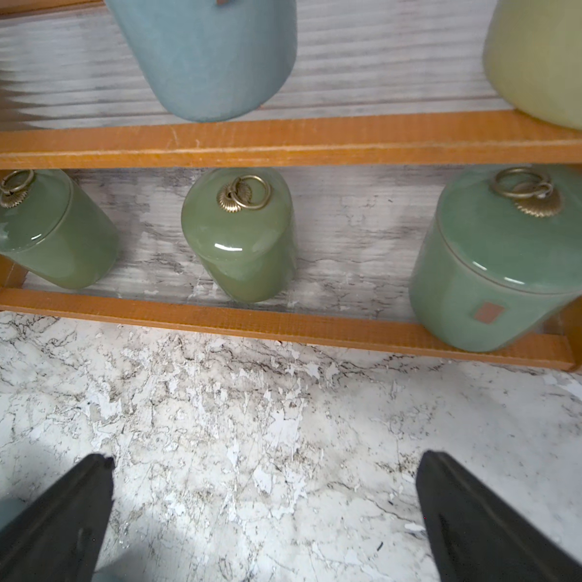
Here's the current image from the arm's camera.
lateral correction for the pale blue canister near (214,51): 18 millimeters left.
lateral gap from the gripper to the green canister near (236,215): 14 millimeters left.
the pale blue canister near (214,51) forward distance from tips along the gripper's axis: 86 millimeters.
